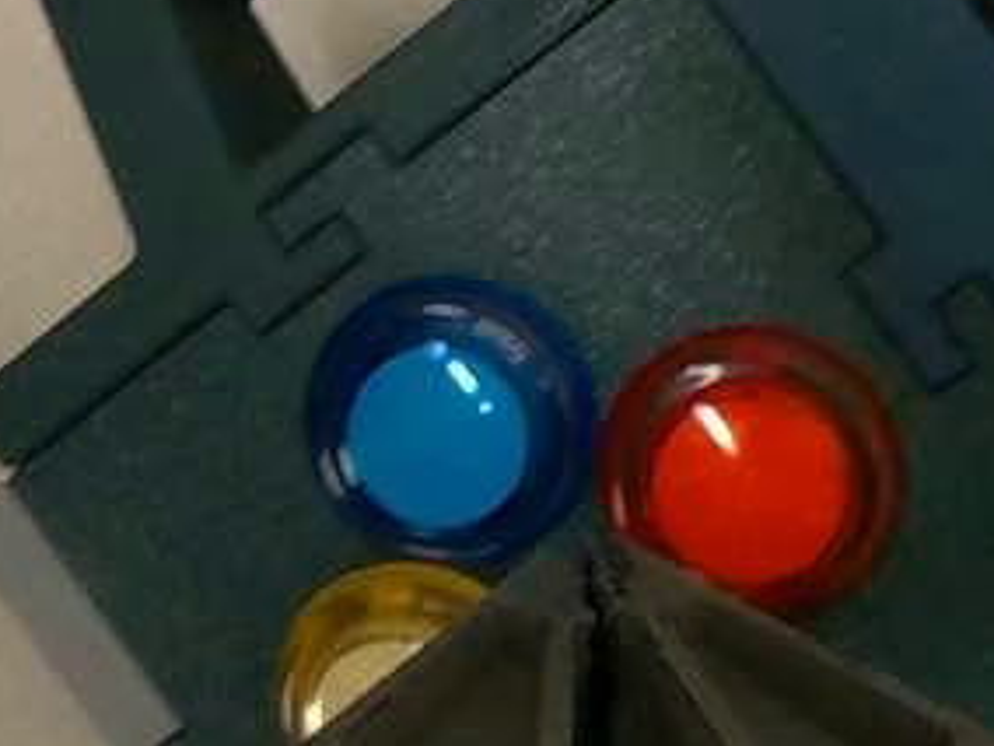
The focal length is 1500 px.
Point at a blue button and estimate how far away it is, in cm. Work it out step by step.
Position in the image: (439, 422)
Endpoints: (372, 373), (503, 504)
Size in pixels = √((503 − 372)² + (504 − 373)²) = 185 px
Actual size ≈ 2.0 cm
Distance from the camera = focal length × actual size / size in pixels = 1500 × 2.0 / 185 = 16.2 cm
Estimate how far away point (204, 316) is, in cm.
17.3
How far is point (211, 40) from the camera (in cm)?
17.6
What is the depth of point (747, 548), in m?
0.16
